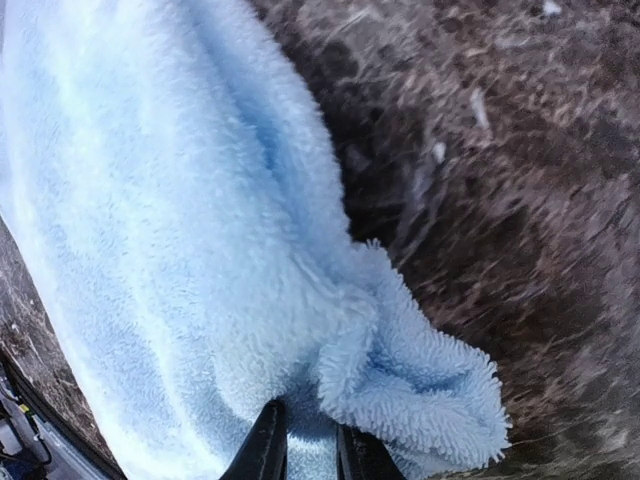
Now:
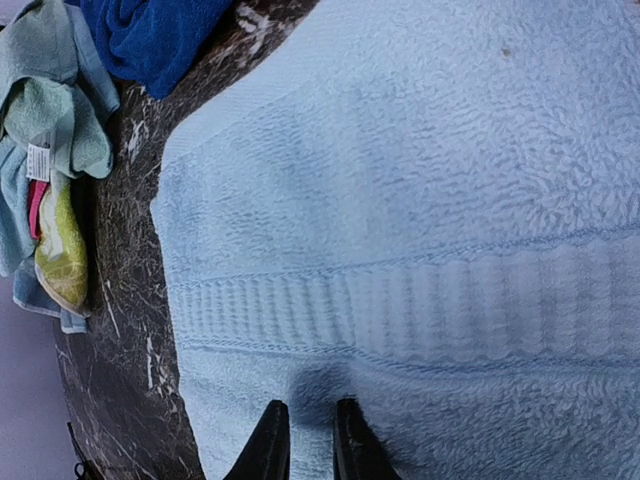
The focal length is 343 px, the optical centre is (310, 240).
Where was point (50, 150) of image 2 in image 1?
out of view
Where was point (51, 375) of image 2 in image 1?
out of view
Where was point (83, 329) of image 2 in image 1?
out of view
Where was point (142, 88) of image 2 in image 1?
out of view
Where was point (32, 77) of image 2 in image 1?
out of view
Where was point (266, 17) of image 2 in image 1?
out of view
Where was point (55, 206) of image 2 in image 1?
out of view
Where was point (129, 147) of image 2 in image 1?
out of view
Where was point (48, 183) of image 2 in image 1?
out of view
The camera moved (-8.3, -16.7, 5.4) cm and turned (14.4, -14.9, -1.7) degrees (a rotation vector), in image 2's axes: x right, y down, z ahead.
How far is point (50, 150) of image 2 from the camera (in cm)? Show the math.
In image 1: out of view, so can't triangulate
Estimated depth ≈ 17.5 cm
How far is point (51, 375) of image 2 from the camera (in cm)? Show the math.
In image 1: out of view, so can't triangulate
Estimated depth ≈ 47.5 cm
